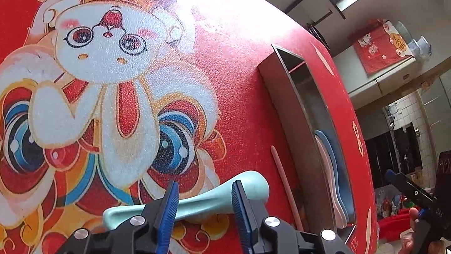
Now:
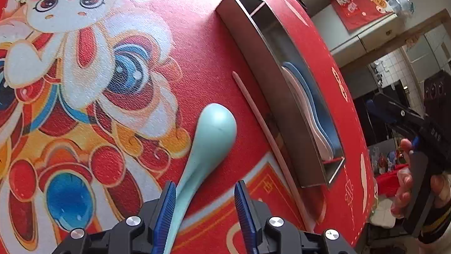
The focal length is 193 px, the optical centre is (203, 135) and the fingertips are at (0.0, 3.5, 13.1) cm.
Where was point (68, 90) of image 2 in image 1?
[108, 163]
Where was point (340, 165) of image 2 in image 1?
[351, 233]
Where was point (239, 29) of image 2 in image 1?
[279, 94]
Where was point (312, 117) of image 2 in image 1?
[334, 189]
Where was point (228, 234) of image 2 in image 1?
out of view
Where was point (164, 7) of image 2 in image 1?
[210, 64]
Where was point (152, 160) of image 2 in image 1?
[193, 242]
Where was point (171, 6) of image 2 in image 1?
[217, 62]
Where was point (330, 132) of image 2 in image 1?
[347, 200]
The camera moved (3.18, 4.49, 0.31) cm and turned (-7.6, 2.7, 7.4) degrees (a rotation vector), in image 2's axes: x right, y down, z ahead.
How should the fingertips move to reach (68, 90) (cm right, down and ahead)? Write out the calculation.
Match in image 1: (108, 163)
Lens distortion: too large to triangulate
Estimated depth ≈ 11.3 cm
Right of the camera ≈ -9.9 cm
Down from the camera ≈ -3.3 cm
Offset = (right, down, depth) - fingertips = (-9.9, -3.3, 11.3) - (0.0, 3.5, 13.1) = (-9.9, -6.8, -1.8) cm
Between the fingers? no
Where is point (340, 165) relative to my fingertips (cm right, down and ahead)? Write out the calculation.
Match in image 1: (351, 233)
Lens distortion: too large to triangulate
Estimated depth ≈ 20.8 cm
Right of the camera ≈ 18.3 cm
Down from the camera ≈ 4.0 cm
Offset = (right, down, depth) - fingertips = (18.3, 4.0, 20.8) - (0.0, 3.5, 13.1) = (18.3, 0.5, 7.7) cm
Between the fingers? no
